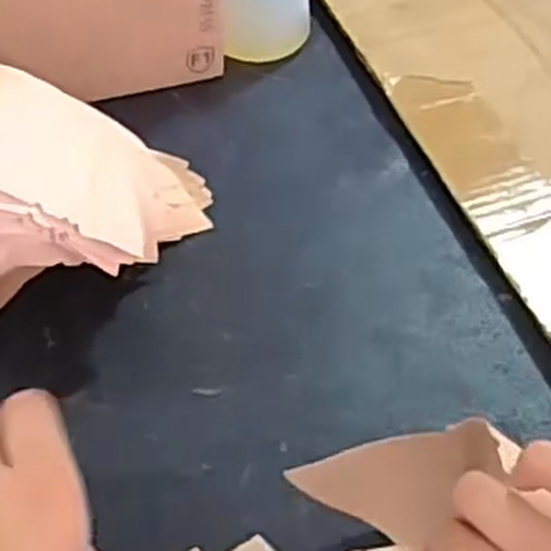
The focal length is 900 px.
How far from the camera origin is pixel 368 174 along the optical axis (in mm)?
490

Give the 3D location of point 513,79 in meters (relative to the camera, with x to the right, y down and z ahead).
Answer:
(0.141, -0.116, 0.521)

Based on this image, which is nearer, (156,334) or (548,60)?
(156,334)

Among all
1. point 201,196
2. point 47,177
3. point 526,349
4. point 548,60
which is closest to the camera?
point 47,177

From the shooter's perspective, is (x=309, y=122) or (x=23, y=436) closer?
(x=23, y=436)

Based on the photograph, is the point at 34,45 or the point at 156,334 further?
the point at 34,45

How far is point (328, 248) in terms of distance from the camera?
1.518ft

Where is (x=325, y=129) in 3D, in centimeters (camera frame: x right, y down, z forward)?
(2.9, -8.5, 51.6)

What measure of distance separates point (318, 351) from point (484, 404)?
78 millimetres

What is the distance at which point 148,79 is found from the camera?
522 millimetres

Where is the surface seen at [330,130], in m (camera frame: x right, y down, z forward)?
(0.032, -0.084, 0.515)

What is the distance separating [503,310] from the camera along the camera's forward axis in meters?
0.436

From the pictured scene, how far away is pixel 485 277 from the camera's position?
448mm

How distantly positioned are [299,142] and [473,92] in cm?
10.7

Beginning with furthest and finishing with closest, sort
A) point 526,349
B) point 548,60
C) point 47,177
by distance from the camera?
point 548,60 → point 526,349 → point 47,177

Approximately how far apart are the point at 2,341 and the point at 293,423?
0.143 metres

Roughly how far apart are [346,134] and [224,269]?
0.386ft

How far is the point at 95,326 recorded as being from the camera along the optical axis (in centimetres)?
43.4

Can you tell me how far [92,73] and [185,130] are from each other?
6.2 centimetres

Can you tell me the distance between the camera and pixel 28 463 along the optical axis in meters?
0.304

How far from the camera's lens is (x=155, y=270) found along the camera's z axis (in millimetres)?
453

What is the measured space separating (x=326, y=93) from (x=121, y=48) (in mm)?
125

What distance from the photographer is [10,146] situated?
35.2 cm
